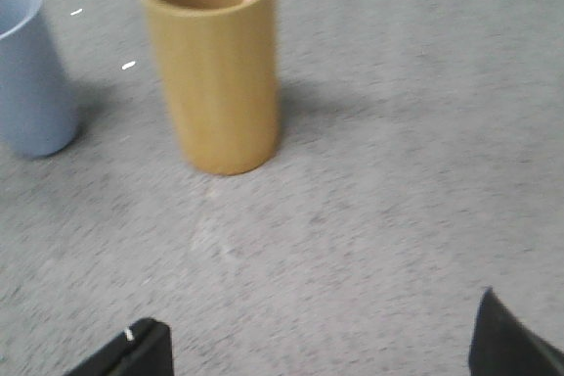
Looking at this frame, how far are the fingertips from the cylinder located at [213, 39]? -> 8.3 in
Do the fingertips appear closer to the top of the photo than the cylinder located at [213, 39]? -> no
